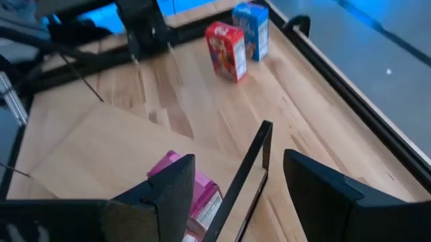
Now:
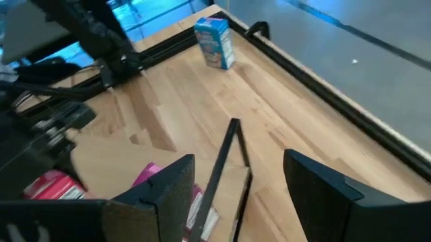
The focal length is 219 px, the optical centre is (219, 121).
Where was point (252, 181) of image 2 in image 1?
[266, 184]
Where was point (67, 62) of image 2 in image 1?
[97, 25]
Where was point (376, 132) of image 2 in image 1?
[408, 158]
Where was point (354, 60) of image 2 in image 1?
[388, 71]
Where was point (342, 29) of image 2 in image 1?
[382, 35]
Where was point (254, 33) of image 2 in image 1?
[292, 28]
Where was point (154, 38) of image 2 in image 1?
[186, 15]
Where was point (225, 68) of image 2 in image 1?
[257, 60]
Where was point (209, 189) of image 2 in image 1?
[231, 193]
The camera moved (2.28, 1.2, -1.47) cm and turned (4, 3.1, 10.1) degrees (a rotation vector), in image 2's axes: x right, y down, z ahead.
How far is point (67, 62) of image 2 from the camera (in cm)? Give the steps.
Same point in image 1: (97, 25)
Lens distortion: small
Corrected for the turn = (97, 25) rotated by (-4, -3.1, -10.1) degrees = (70, 64)
Disparity in x = 70 - 67 = 3 px, too small to triangulate
Estimated depth: about 86.2 cm
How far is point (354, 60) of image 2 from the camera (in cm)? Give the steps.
Same point in image 1: (388, 71)
Lens distortion: small
Corrected for the turn = (388, 71) rotated by (-4, -3.1, -10.1) degrees = (358, 62)
Disparity in x = 358 - 354 = 4 px, too small to triangulate
Estimated depth: about 170.1 cm
